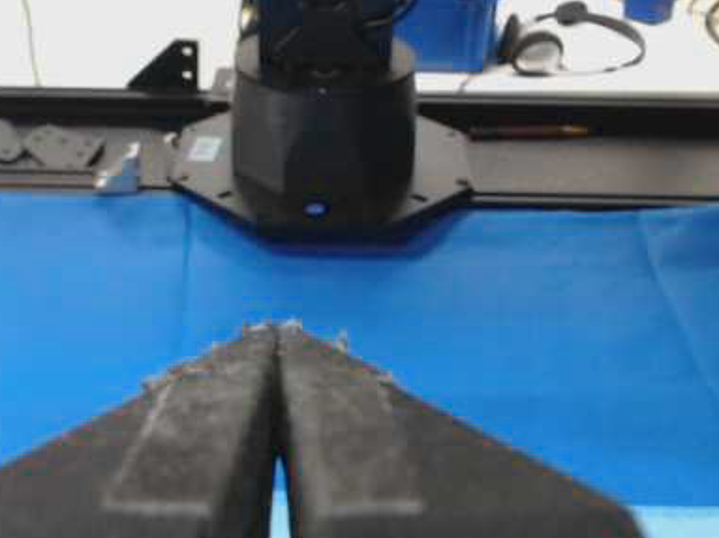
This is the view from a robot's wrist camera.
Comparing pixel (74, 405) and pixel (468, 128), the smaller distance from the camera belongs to pixel (74, 405).
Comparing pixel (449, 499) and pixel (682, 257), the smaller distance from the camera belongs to pixel (449, 499).
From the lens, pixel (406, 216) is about 0.75 m away.
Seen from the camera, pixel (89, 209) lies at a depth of 0.79 m.
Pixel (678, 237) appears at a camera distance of 0.79 m.
